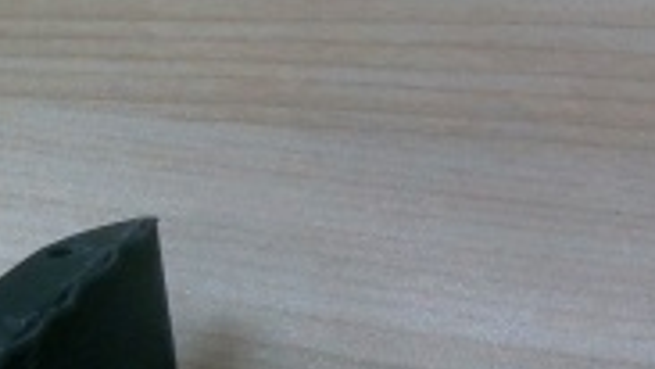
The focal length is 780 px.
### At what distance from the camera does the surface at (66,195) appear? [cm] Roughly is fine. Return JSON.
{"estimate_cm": 12}

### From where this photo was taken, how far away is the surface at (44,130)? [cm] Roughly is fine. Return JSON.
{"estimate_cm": 13}

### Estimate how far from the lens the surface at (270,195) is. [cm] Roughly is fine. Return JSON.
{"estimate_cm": 12}

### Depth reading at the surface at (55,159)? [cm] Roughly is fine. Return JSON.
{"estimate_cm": 13}

